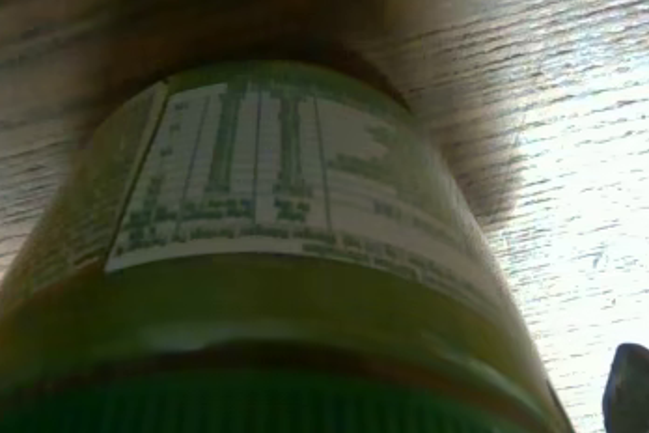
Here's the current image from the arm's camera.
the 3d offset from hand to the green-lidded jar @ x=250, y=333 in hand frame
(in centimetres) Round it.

left 0 cm, then up 4 cm, then back 3 cm

